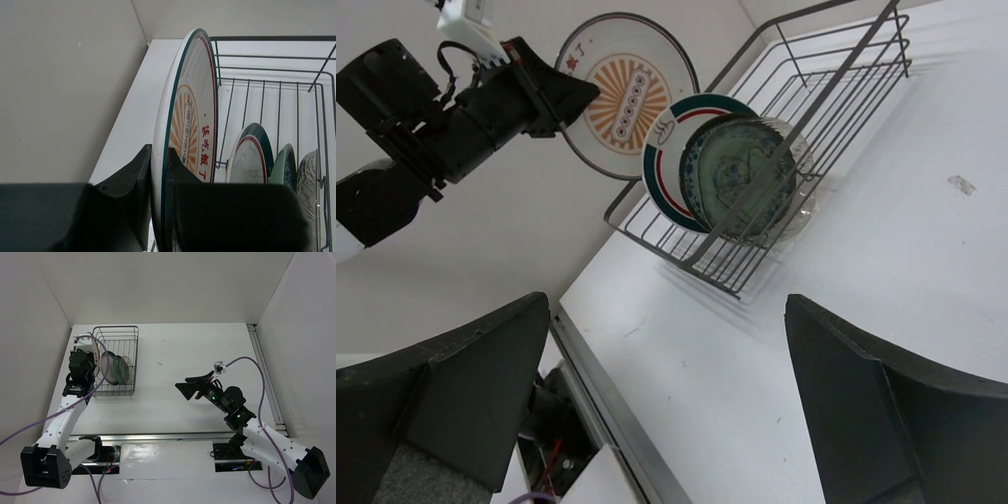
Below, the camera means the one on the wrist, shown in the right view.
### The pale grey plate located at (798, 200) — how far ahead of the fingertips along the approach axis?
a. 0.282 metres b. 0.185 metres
a

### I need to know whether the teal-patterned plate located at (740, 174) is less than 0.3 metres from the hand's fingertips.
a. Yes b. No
b

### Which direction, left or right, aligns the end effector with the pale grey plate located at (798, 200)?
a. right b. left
a

